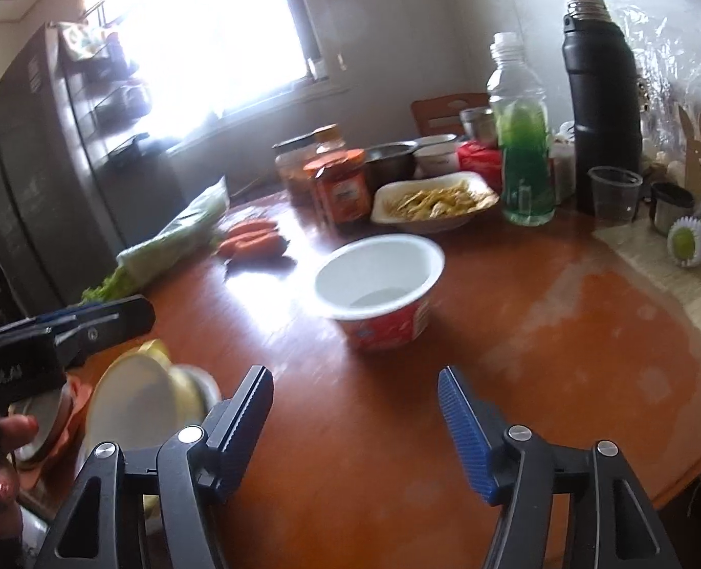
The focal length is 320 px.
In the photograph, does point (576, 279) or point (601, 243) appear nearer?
point (576, 279)

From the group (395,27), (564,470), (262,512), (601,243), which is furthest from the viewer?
(395,27)

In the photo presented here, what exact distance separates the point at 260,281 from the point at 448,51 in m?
1.442

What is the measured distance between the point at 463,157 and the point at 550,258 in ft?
0.812

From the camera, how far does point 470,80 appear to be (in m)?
1.216

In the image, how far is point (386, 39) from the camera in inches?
43.54

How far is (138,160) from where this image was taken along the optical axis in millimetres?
912

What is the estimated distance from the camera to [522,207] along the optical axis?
328 millimetres

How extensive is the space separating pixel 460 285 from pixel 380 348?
0.103m

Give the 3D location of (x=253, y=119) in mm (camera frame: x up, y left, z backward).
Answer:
(763, 453, -1277)

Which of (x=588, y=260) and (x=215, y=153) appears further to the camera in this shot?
(x=215, y=153)

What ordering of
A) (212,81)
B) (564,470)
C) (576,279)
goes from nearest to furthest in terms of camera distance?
(564,470) → (576,279) → (212,81)

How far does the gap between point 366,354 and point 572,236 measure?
0.272m

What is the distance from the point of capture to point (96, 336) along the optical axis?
100 millimetres

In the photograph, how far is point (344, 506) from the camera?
146 mm

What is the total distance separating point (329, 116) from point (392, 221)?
3.839 feet

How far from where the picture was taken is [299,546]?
12.8cm

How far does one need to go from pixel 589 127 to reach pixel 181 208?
1554 mm

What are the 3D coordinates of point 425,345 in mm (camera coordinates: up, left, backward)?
(-47, -58, -234)

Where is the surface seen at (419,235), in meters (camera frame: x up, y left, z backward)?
(0.062, -0.087, -0.387)

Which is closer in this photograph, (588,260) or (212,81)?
(588,260)

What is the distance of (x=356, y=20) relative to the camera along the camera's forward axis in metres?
1.047

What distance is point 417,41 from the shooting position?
1.112 m
